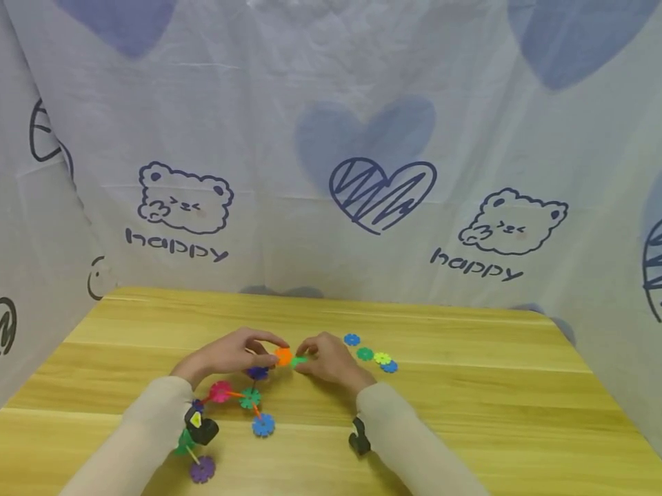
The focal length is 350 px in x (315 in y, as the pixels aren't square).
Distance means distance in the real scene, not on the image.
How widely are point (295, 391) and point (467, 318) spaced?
0.425 m

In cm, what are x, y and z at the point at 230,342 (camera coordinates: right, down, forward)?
(-14.6, 15.1, 49.6)

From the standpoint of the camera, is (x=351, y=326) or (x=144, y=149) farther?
(x=351, y=326)

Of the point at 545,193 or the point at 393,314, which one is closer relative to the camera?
the point at 545,193

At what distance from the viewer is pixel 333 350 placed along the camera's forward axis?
570 millimetres

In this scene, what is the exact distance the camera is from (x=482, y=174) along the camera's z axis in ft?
2.010

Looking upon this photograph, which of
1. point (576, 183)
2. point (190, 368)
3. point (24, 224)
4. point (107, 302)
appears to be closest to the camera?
point (190, 368)

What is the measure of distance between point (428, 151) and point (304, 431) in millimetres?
530

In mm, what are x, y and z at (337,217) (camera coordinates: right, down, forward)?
(11, -65, 658)

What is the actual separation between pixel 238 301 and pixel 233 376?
0.232 meters

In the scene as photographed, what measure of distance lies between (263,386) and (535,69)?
0.686m

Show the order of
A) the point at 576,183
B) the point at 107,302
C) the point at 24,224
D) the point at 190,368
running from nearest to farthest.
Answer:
the point at 190,368 → the point at 24,224 → the point at 576,183 → the point at 107,302

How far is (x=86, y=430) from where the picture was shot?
46.7 cm

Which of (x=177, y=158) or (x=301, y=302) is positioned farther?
(x=301, y=302)

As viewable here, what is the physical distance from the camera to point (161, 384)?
424mm

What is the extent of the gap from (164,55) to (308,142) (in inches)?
9.76

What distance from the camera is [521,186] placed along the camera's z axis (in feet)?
2.066

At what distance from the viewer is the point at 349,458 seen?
490mm

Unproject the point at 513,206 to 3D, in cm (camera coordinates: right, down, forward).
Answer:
(33.7, -8.5, 65.1)

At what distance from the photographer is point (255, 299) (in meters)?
0.787

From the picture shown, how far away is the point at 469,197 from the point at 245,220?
0.421 metres

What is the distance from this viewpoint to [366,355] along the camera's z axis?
2.184ft

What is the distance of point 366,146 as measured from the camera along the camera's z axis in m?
0.569
